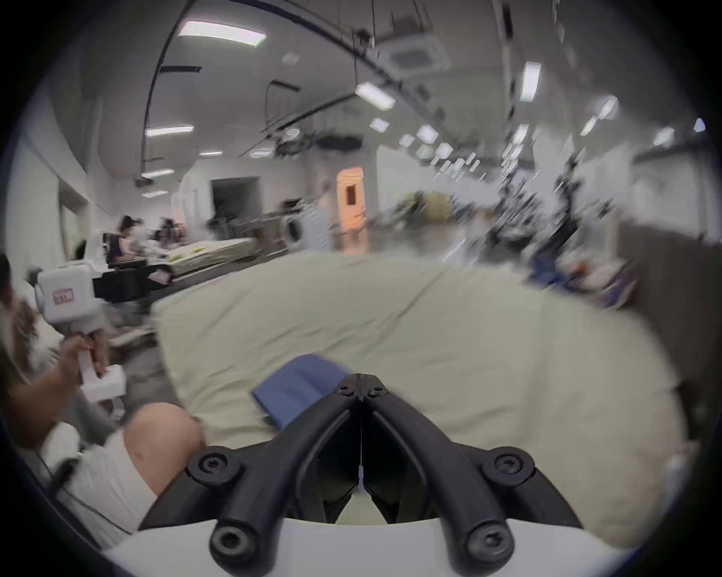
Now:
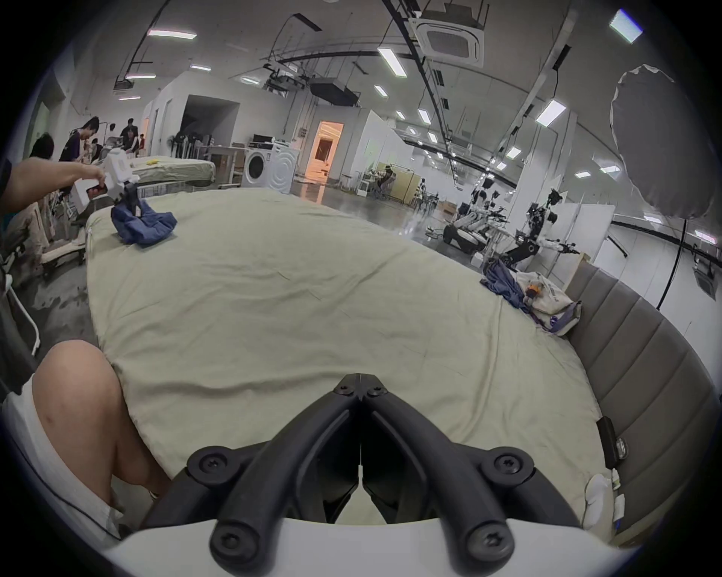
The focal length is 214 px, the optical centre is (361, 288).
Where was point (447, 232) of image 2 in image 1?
[490, 238]
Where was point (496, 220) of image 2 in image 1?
[532, 207]
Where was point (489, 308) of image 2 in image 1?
[536, 304]
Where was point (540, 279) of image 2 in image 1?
[586, 253]
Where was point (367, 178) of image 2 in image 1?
[400, 211]
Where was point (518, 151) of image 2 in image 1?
[525, 131]
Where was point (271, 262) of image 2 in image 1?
[317, 319]
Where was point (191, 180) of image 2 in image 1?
[236, 259]
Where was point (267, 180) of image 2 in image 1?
[308, 239]
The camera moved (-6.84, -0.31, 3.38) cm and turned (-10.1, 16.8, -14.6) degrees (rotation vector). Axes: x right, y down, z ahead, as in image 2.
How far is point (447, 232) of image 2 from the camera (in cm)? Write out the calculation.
In image 1: (490, 238)
Lens distortion: too large to triangulate
Depth by eye ~ 388.2 cm
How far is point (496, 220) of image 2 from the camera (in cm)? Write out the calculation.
In image 1: (532, 207)
Lens distortion: too large to triangulate
Depth by eye ~ 363.7 cm
